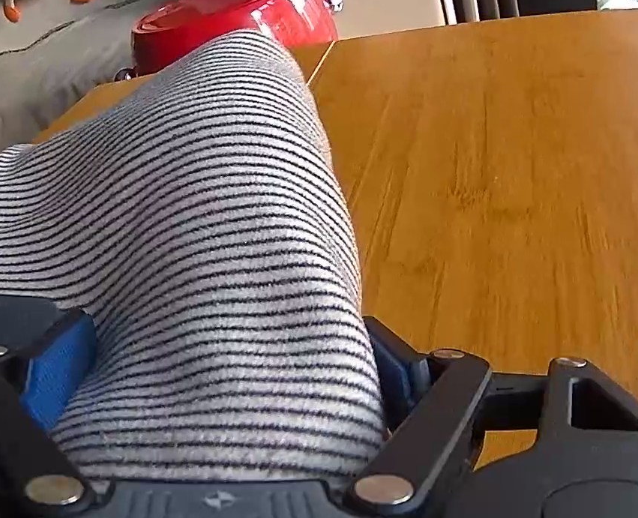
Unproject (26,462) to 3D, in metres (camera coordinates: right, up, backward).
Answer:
(-0.035, -0.026, -0.060)

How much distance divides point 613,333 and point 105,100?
19.20 inches

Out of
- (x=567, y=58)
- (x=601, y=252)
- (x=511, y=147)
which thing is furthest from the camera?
(x=567, y=58)

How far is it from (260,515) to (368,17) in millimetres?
857

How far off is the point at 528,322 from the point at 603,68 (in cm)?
21.0

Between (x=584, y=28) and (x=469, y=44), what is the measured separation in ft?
0.299

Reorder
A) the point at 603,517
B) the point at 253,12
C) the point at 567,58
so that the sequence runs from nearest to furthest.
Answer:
the point at 603,517 < the point at 567,58 < the point at 253,12

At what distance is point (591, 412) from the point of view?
84 mm

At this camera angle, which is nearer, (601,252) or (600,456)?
(600,456)

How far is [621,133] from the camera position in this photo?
25.0cm

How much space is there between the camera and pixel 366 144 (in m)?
0.306

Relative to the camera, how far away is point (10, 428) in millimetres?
65

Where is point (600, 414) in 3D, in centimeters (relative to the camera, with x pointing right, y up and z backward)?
(4.7, -2.6, -8.2)

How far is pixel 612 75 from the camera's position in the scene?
0.295 meters

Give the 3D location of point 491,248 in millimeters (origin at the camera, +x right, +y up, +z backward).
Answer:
(70, 3, -219)

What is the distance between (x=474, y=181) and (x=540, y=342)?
100 millimetres

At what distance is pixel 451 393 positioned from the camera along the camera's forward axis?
0.281 feet

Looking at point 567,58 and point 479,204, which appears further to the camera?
point 567,58

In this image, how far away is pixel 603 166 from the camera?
0.236 metres

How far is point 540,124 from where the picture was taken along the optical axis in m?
0.276

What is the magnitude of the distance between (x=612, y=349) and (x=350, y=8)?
0.763m

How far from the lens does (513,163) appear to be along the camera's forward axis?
257 millimetres
